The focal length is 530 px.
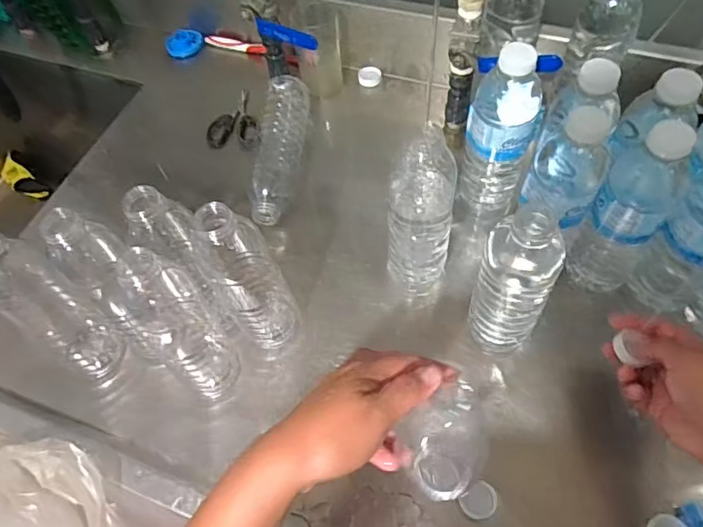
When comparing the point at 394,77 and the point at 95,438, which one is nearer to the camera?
the point at 95,438

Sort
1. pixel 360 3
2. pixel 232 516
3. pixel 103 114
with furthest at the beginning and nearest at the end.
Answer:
pixel 103 114
pixel 360 3
pixel 232 516

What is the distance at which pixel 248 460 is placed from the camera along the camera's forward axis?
11.69 inches

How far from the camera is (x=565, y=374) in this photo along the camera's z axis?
1.738 feet

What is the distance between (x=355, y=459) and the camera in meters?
0.298

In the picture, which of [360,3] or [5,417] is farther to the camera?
[360,3]

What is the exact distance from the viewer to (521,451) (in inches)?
18.86

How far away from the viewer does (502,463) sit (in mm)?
473

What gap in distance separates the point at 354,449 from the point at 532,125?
36.3 centimetres

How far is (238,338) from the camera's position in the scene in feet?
1.825

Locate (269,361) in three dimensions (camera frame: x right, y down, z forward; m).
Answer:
(-0.085, 0.101, 0.549)

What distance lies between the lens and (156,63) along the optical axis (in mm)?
880

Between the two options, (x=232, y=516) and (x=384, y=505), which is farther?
(x=384, y=505)

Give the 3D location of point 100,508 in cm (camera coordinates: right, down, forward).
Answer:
(-22.1, 21.6, 46.6)

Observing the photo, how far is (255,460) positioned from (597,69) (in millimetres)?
400

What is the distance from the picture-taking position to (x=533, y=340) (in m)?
0.535

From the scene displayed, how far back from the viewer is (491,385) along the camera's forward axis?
1.694 feet

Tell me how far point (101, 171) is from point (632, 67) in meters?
0.683

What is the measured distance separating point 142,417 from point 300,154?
35.4 centimetres

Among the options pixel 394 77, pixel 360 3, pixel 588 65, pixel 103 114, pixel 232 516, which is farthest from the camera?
pixel 103 114

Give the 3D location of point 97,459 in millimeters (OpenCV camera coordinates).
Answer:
(-234, 181, 488)

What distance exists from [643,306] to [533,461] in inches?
8.09

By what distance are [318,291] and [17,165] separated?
0.911 metres
